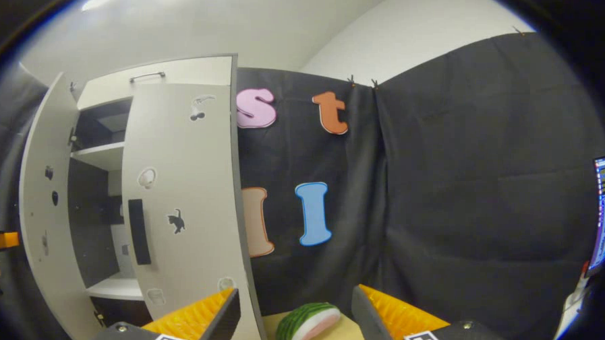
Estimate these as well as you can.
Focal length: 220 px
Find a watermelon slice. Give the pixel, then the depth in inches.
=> [307, 324], 24.0 inches
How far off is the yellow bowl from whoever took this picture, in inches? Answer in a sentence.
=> I can't tell, because I don't see any yellow bowl.
